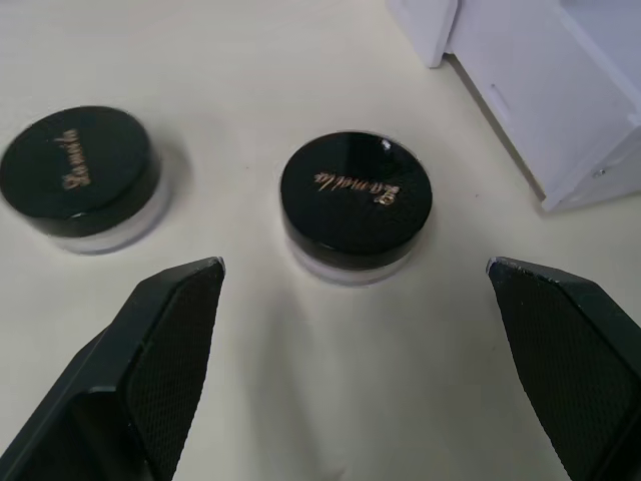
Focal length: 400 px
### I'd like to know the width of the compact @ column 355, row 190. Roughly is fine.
48 millimetres

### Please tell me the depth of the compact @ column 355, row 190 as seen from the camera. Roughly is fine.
131 millimetres

